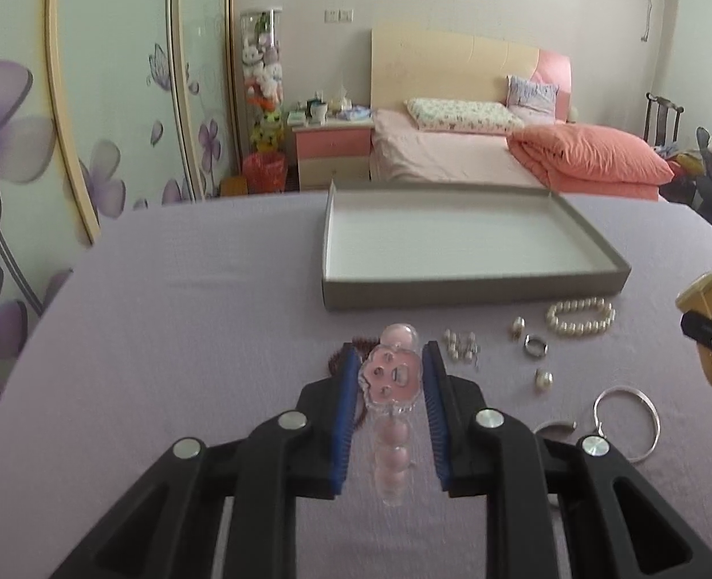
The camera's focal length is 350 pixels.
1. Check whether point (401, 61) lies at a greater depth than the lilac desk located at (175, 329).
yep
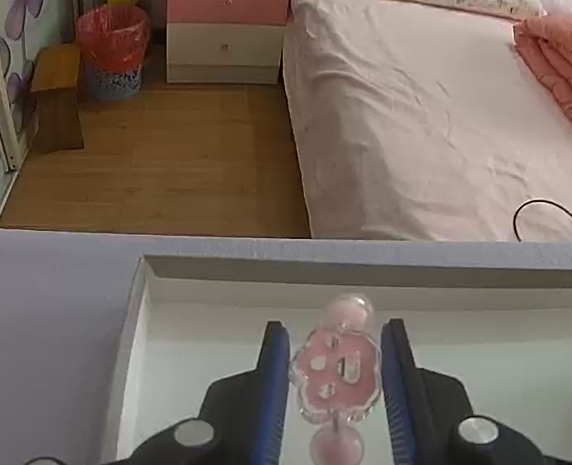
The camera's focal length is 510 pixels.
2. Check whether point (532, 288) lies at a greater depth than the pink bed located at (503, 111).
nope
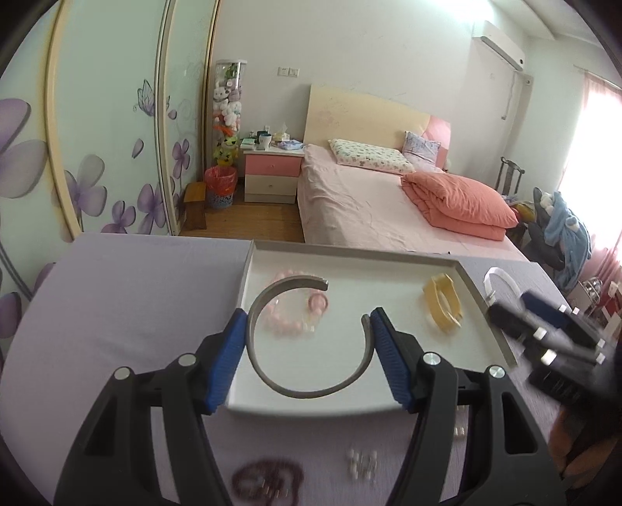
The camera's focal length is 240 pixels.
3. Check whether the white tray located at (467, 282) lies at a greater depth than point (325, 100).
nope
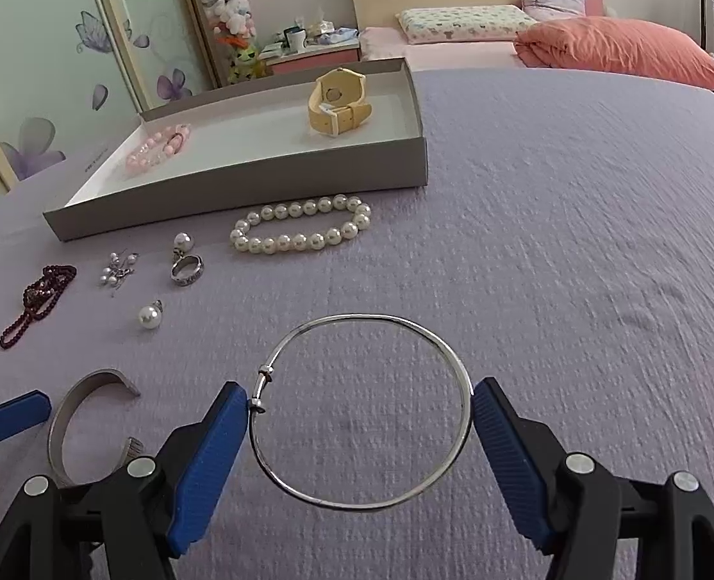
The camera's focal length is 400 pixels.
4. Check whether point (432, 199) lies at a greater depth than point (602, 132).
nope
